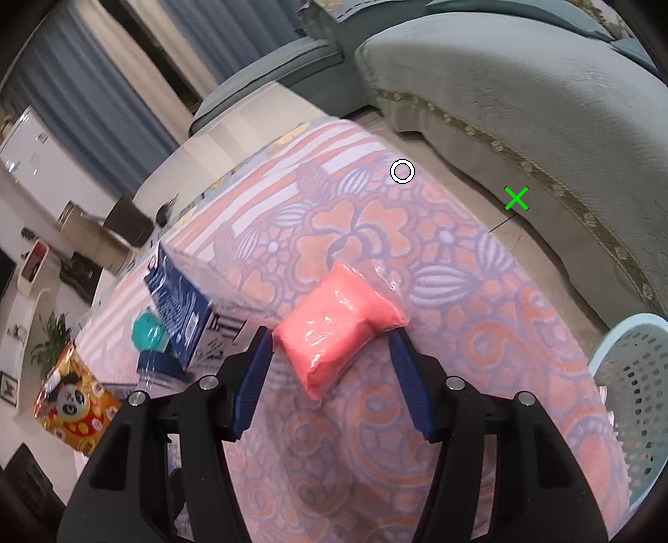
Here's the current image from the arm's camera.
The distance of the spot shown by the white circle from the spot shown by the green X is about 18.2 inches.
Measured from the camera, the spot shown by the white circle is 7.1 inches away.
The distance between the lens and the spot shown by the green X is 18.0 inches.
